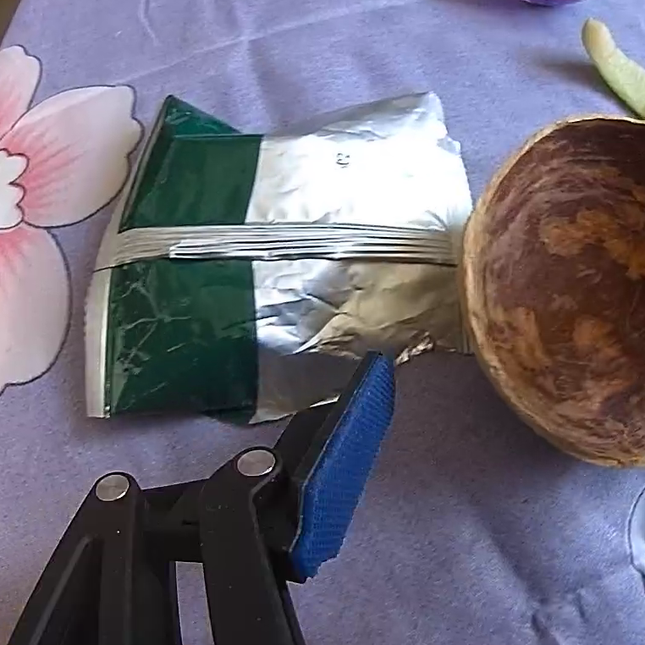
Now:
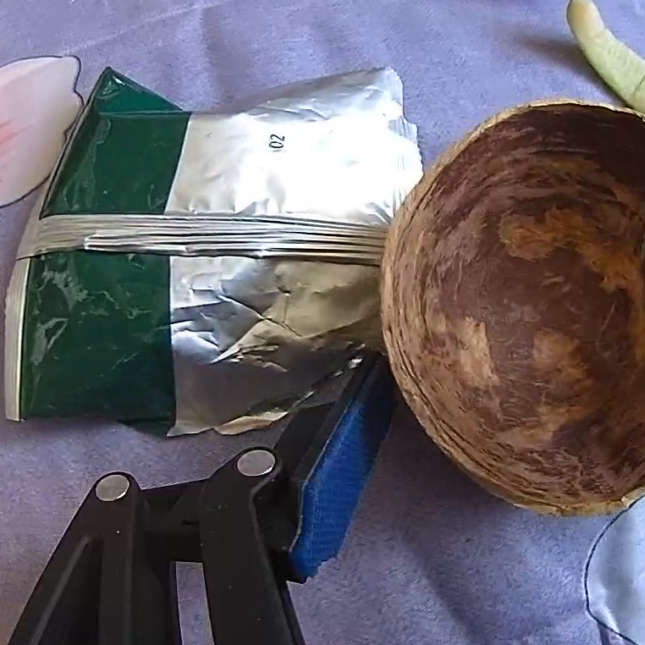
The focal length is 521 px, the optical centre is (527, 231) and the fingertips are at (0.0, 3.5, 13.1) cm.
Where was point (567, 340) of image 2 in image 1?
[601, 323]
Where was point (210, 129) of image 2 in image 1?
[282, 149]
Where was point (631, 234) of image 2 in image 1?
out of view
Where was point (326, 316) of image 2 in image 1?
[393, 309]
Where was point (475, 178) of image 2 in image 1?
[521, 185]
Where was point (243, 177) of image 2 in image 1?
[315, 190]
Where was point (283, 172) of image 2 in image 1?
[349, 185]
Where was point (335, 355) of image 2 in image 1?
[403, 342]
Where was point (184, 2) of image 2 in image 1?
[231, 34]
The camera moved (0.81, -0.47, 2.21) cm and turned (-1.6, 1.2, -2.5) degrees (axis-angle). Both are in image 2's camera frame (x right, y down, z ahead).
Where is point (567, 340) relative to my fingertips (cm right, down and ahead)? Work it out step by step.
Match in image 1: (601, 323)
Lens distortion: small
With the camera's turn undone = (601, 323) rotated by (1.6, -1.2, 2.5) degrees = (586, 311)
Shift in y = 311 - 340 = -29 px
Pixels from centre = 311 - 231 = 80 px
Depth = (focal length · move down - pixels from centre · move ahead) / shift = (521 · (-0.47) - 80 · 2.21) / (-29) = (-244.87 - 176.8) / (-29) = -421.67 / (-29) = 14.5 cm
Right of the camera = (x - centre x) · depth / focal length = (567 - 527) · 14.5 / 521 = 1.1 cm
Down from the camera = (y - centre y) · depth / focal length = (340 - 231) · 14.5 / 521 = 3.0 cm
From the fingertips = (right, down, depth) - fingertips = (1.1, 3.0, 14.5) - (0.0, 3.5, 13.1) = (1.1, -0.5, 1.4) cm
Between the fingers? no
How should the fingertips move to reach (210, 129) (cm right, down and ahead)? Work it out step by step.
Match in image 1: (282, 149)
Lens distortion: too large to triangulate
Depth by eye ≈ 11.3 cm
Right of the camera ≈ -8.1 cm
Down from the camera ≈ -2.6 cm
From the fingertips = (right, down, depth) - fingertips = (-8.1, -2.6, 11.3) - (0.0, 3.5, 13.1) = (-8.1, -6.1, -1.8) cm
Between the fingers? no
